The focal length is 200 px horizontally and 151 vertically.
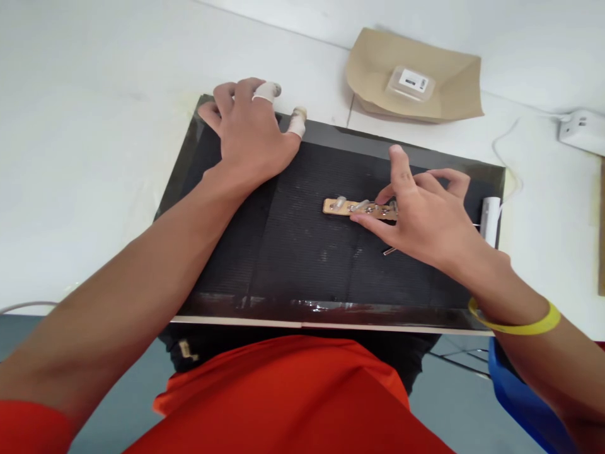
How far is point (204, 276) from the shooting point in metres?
0.221

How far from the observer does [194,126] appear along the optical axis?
23.8cm

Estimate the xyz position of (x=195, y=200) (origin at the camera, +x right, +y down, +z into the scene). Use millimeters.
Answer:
(-93, -31, 185)

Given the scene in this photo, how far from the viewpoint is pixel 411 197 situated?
0.165 m

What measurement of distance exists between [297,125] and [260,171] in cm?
8.9

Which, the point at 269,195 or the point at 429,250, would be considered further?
the point at 269,195

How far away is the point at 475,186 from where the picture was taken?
270 millimetres

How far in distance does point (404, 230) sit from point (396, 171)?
7.3 cm

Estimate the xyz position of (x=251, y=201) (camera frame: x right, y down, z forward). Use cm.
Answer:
(-5.6, -3.8, 22.9)

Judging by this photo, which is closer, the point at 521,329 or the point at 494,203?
the point at 521,329

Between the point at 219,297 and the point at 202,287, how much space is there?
23mm

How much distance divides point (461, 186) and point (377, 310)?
208 millimetres

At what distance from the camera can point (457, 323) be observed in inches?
9.73

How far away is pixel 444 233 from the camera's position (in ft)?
0.513

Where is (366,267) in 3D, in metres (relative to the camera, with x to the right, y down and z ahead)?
(0.083, 0.069, 0.241)

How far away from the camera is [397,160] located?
0.170m

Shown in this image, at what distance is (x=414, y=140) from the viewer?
262mm

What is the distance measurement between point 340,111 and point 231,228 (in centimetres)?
24.8

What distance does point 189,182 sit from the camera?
231mm

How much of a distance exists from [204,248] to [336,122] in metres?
0.261
